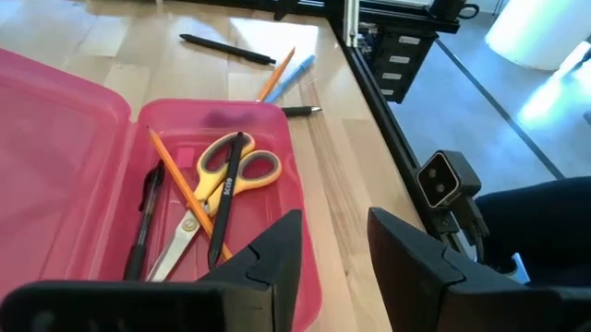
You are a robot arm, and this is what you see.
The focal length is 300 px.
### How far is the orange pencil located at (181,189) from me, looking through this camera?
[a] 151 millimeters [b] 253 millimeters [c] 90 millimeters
b

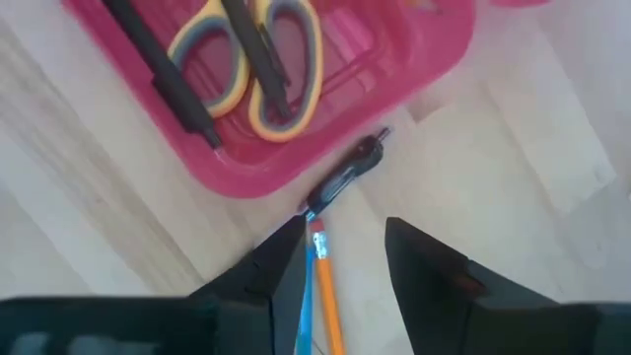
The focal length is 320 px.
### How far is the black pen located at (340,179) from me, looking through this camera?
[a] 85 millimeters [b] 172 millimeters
b

